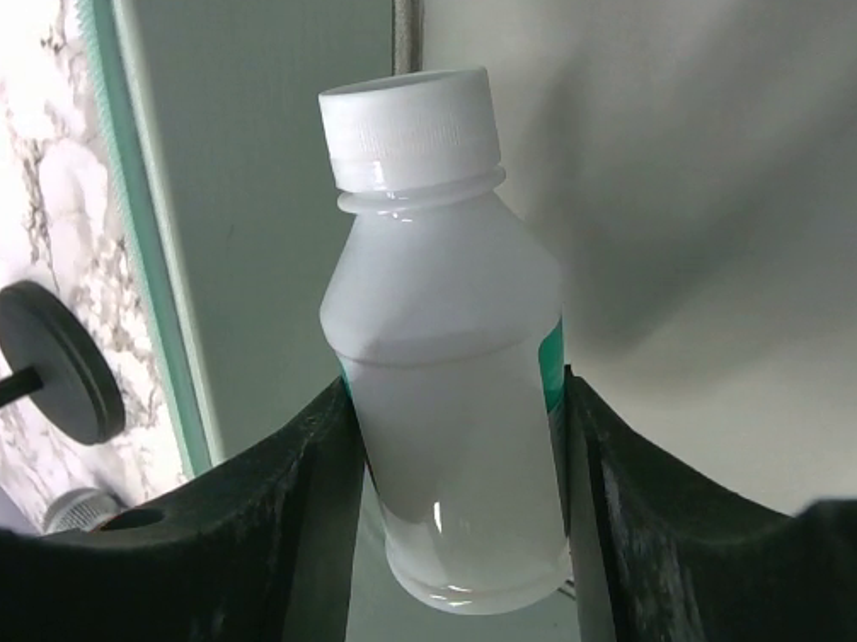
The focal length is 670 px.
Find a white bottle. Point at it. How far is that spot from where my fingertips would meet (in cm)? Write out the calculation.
Where the fingertips would meet: at (466, 393), depth ≈ 14.9 cm
White bottle: at (442, 305), depth ≈ 11.0 cm
Ahead = object depth − fingertip depth = 11.0 − 14.9 = -3.9 cm
Right of the fingertips ≈ -0.2 cm
Down from the fingertips ≈ -2.0 cm
Total distance = √(ahead² + right² + down²) = √((-3.9)² + (-0.2)² + (-2.0)²) = 4.4 cm
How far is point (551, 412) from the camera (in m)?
0.127
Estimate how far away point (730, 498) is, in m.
0.083
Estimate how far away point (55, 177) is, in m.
0.330
